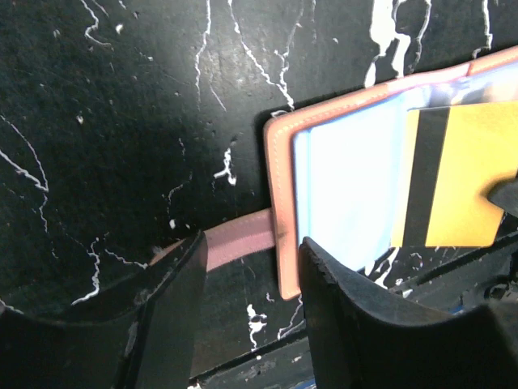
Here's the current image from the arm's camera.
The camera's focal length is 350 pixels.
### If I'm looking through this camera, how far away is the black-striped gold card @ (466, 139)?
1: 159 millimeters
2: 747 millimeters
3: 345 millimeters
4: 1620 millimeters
1

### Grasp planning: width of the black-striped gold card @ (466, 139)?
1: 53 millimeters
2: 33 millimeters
1

